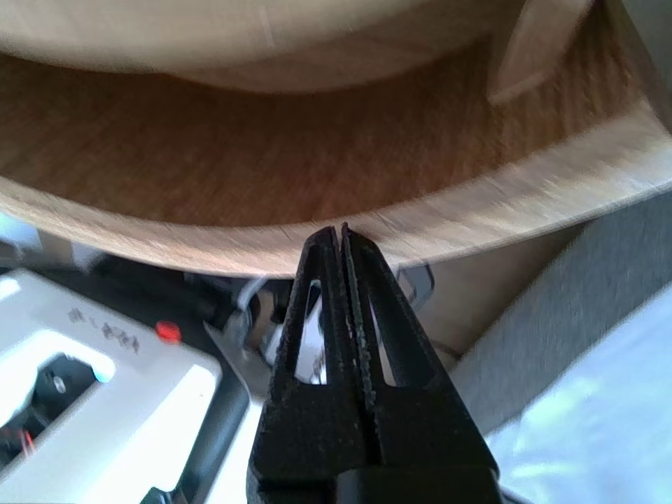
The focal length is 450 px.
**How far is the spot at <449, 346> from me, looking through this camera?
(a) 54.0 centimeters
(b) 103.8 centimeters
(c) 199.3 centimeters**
b

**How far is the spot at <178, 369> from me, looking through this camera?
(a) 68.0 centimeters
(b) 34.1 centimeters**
b

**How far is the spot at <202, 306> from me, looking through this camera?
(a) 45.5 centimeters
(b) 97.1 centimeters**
a

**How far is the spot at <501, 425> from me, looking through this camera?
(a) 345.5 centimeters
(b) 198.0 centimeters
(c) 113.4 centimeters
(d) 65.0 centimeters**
d

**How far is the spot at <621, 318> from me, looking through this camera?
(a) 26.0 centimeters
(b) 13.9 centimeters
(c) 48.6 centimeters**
c

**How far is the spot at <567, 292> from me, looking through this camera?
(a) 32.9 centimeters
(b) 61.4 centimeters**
b

